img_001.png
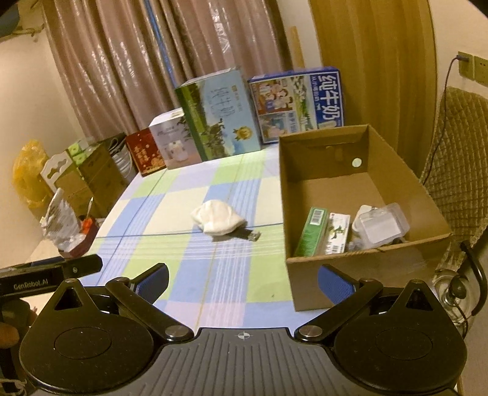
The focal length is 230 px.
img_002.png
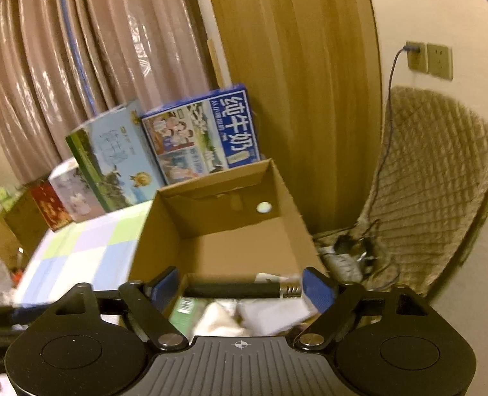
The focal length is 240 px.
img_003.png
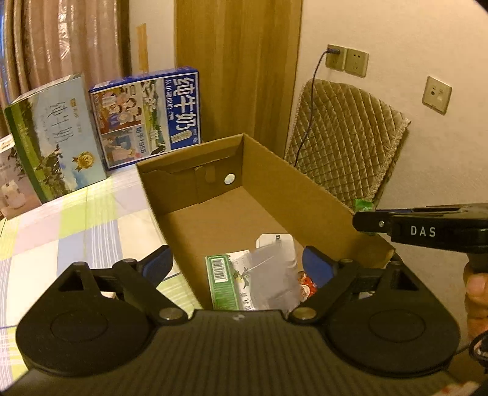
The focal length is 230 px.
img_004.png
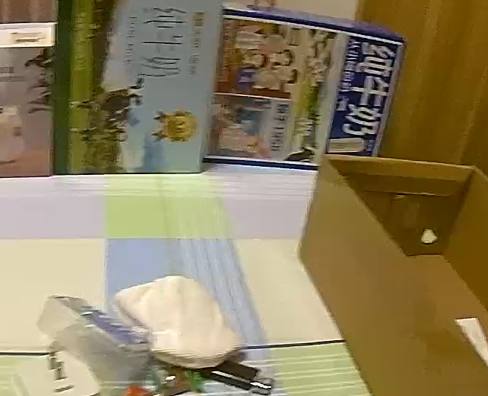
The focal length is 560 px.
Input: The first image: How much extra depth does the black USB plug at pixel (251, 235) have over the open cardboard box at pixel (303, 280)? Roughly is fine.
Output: I'd say 8 inches.
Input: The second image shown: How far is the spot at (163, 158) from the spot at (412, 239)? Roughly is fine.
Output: It's about 30 inches.
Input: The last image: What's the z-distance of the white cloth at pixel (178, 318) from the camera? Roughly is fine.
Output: Looks like 18 inches.
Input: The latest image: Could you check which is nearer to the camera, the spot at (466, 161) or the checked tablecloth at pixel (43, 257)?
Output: Looks like the checked tablecloth at pixel (43, 257).
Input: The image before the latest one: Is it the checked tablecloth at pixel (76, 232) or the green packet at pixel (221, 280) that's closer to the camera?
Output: The green packet, by the look of it.
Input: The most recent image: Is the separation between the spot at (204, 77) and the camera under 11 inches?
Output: No.
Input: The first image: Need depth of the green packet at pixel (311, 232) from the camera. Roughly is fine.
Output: I'd say 14 inches.
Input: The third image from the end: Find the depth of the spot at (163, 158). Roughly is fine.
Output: About 25 inches.
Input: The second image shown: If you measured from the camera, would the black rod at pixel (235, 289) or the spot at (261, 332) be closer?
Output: Going with the black rod at pixel (235, 289).
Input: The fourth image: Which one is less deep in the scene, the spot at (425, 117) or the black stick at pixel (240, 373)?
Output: the black stick at pixel (240, 373)
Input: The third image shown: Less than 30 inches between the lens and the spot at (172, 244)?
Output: Yes.
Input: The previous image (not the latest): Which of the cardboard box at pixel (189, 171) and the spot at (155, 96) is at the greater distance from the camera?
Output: The more distant is the spot at (155, 96).
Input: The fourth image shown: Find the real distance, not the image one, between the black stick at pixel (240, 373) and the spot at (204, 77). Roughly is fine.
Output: They're about 16 inches apart.
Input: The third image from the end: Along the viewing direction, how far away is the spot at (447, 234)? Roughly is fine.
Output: That's 17 inches.
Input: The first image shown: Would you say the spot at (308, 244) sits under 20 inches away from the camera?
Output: Yes.
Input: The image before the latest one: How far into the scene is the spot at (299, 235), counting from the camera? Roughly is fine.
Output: I'd estimate 15 inches.
